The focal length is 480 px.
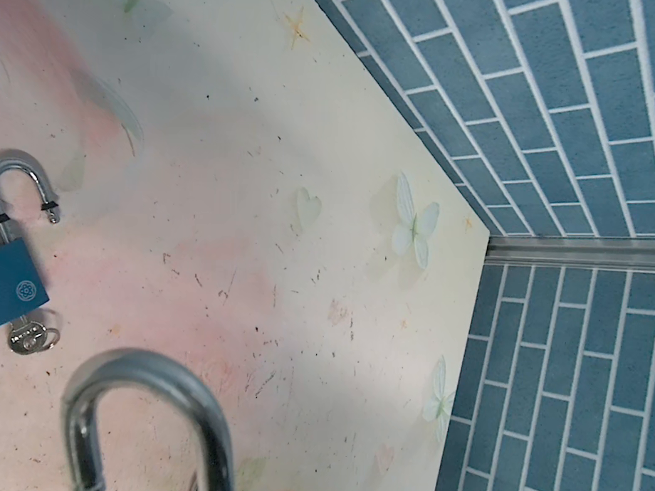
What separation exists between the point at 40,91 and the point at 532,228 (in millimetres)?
657

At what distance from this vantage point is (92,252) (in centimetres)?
27.8

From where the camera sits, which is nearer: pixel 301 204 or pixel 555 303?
pixel 301 204

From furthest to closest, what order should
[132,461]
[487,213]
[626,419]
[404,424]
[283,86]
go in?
[487,213], [626,419], [404,424], [283,86], [132,461]

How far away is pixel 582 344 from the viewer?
2.254ft

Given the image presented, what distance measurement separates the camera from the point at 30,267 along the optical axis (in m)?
0.240

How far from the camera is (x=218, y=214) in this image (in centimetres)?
35.1

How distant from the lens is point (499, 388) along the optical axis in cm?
72.6

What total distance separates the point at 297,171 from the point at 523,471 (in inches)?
20.56

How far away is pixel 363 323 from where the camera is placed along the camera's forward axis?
500mm

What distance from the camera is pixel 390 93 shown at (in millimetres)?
531

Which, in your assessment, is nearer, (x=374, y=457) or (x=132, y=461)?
(x=132, y=461)

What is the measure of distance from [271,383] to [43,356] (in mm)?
189

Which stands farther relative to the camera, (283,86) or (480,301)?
(480,301)

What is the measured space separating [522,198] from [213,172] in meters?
0.459

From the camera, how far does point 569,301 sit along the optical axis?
2.359ft

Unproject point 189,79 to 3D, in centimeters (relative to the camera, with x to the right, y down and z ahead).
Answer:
(-9.6, -10.4, 33.1)

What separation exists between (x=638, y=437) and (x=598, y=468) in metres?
0.060

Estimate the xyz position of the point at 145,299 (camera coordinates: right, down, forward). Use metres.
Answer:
(-0.121, 0.034, 0.305)

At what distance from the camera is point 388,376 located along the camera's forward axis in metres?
0.541

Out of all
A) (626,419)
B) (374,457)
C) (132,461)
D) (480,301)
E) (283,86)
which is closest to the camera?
(132,461)

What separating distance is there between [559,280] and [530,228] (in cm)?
8.7

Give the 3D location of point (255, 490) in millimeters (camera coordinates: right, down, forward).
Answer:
(-62, 195, 386)
